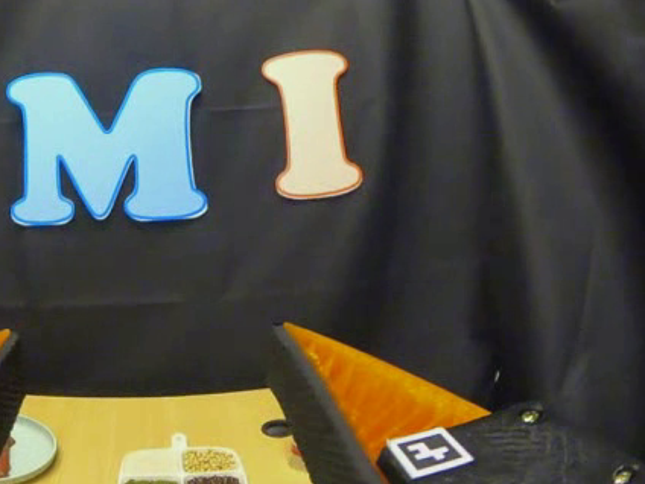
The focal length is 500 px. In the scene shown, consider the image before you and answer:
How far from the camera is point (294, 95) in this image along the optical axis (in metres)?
0.864

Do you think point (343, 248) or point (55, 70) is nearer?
point (55, 70)

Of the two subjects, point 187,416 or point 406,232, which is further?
point 406,232

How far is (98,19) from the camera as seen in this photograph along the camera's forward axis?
2.361 feet

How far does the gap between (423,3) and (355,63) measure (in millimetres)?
221

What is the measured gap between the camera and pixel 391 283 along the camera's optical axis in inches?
37.39

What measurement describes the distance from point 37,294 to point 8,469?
15.17 inches

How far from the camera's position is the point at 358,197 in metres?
0.929

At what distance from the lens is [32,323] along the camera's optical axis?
2.494ft

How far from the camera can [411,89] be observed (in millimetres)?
925

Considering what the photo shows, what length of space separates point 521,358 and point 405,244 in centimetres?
34.1

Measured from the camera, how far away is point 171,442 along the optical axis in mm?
645

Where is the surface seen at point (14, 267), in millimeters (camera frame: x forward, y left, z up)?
(733, 523, -73)

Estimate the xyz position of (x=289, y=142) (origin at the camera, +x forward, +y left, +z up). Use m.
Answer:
(0.872, 0.057, 0.203)

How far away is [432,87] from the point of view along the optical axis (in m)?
0.906

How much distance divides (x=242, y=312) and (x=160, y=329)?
15.1 cm

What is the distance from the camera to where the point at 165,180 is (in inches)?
31.64

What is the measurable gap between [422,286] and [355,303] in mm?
134

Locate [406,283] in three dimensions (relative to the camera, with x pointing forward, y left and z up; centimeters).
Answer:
(93.2, -16.5, -9.4)

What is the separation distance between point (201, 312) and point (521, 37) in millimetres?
819
